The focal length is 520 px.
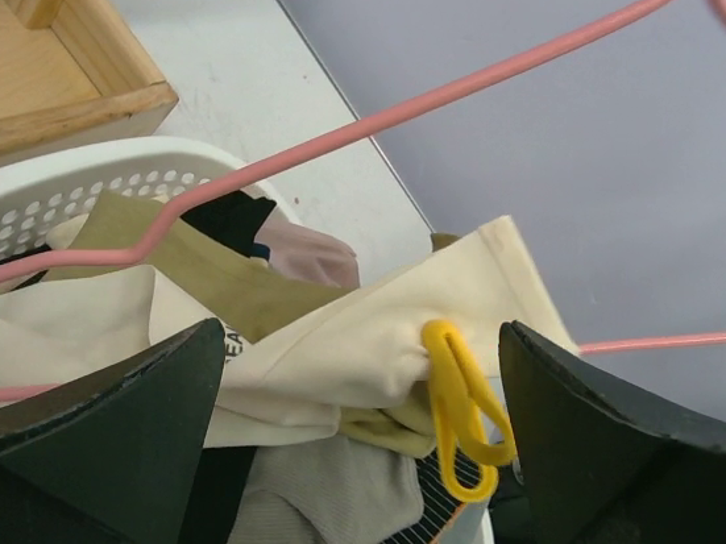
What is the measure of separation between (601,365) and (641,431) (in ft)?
2.264

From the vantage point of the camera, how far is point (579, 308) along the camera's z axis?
67.1 cm

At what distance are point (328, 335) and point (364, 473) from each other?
4.49 inches

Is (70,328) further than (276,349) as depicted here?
Yes

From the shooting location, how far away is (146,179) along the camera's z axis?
30.2cm

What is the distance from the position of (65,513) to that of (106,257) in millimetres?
141

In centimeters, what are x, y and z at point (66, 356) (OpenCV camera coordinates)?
(-10.6, 3.0, 18.7)

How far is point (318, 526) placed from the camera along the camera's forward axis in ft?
0.713

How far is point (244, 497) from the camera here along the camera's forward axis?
0.205 meters

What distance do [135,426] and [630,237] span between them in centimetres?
62.7

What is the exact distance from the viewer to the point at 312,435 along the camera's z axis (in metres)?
0.209

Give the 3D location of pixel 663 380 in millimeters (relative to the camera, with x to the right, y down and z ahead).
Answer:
(392, 141, 657)

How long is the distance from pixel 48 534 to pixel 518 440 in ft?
0.323

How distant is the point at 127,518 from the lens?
9.4cm

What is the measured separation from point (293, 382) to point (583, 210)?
546 mm

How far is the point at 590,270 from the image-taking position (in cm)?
64.3

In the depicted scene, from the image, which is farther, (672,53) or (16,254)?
(672,53)

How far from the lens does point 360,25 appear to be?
2.128 feet

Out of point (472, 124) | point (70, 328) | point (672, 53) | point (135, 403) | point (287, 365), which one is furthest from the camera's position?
point (472, 124)

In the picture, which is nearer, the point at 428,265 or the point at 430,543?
the point at 428,265

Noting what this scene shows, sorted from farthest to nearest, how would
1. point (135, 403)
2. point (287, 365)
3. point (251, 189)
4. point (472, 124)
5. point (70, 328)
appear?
point (472, 124) > point (251, 189) > point (70, 328) > point (287, 365) > point (135, 403)

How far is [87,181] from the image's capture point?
264mm

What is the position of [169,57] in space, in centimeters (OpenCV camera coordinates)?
(-16.7, -18.5, 45.0)
